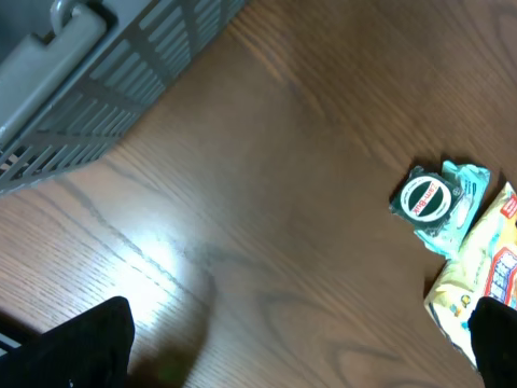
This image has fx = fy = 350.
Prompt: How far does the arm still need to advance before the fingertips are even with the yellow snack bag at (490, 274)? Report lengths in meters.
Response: Around 0.272 m to go.

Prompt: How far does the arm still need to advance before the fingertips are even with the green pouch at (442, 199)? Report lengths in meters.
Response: Around 0.287 m to go.

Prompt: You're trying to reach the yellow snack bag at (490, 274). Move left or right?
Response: For the yellow snack bag at (490, 274), it's right.

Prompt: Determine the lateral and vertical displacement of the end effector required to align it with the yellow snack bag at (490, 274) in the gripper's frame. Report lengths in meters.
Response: Move the gripper 0.238 m right and 0.205 m down.

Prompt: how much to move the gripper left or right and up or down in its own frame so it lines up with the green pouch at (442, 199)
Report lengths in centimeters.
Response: Aligning the claw with the green pouch at (442, 199) in the gripper's own frame takes 16.5 cm right and 11.0 cm down.

